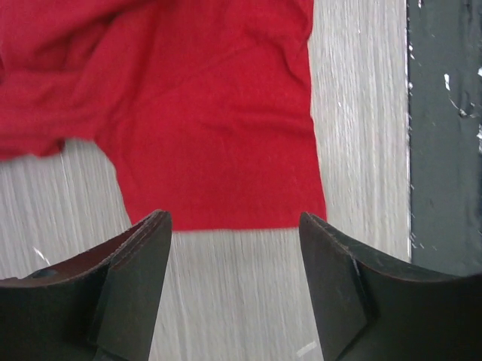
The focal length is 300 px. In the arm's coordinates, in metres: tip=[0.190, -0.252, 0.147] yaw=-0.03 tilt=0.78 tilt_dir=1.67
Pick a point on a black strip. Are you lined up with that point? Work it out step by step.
Black strip: pixel (444, 135)
Going straight down, the gripper lands at: (255, 187)
Offset right in the image ≈ 0.166 m
Offset up in the image ≈ 0.047 m
Image right, in the arm's axes = (cos(yaw), sin(yaw)) = (cos(-0.03), sin(-0.03)) = (1.000, -0.030)
Image up, in the arm's axes = (-sin(yaw), cos(yaw)) = (0.030, 1.000)
Move = offset right * image right + offset up * image up = 0.166 * (1.000, -0.030) + 0.047 * (0.030, 1.000) = (0.167, 0.042) m
New position = tip + move = (0.190, -0.252) + (0.167, 0.042) = (0.357, -0.210) m
Length of the move = sqrt(0.167^2 + 0.042^2) = 0.172 m
Lined up (within 0.02 m)? 0.172 >= 0.02, so no
